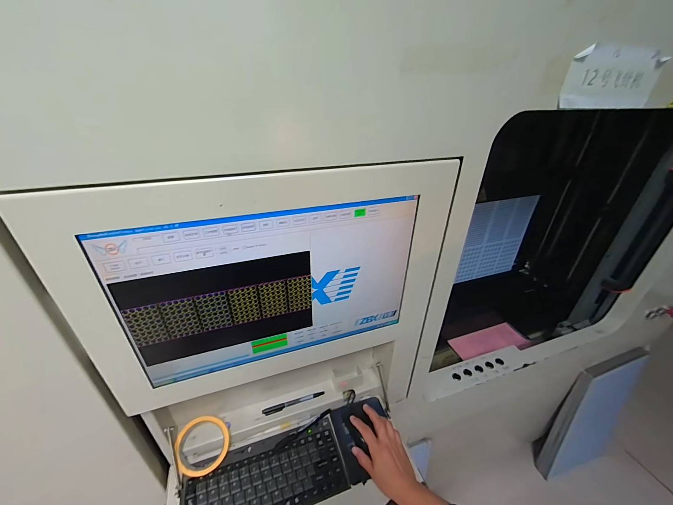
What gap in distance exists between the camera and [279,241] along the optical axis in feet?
1.237

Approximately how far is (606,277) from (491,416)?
89.3cm

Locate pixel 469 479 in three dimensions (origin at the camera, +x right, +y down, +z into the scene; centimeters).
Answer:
(70.5, 120.1, 151.2)

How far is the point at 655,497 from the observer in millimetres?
1191

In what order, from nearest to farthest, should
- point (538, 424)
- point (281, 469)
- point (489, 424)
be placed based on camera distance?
point (281, 469)
point (538, 424)
point (489, 424)

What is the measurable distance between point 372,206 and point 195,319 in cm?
28.9

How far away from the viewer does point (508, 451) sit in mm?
1395

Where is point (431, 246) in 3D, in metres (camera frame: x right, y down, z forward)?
(0.161, -0.011, 0.483)

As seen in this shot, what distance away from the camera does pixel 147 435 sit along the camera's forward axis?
0.497 m

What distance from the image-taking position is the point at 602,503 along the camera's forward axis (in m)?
1.232

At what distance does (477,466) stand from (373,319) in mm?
1537

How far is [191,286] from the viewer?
0.658 metres

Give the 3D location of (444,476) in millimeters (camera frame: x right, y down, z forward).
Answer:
(601, 1245, 1586)

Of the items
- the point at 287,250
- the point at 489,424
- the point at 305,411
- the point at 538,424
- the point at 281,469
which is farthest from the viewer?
the point at 489,424

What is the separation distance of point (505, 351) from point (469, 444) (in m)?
0.958

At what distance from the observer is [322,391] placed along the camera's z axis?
25.78 inches

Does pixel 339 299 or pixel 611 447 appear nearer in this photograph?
pixel 339 299

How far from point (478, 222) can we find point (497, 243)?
0.129 m

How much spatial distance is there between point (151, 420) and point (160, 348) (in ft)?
0.626

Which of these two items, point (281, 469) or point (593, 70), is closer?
point (593, 70)

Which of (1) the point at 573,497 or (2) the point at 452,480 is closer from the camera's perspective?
(1) the point at 573,497

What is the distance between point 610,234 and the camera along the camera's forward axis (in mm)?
864

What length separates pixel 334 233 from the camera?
399 mm
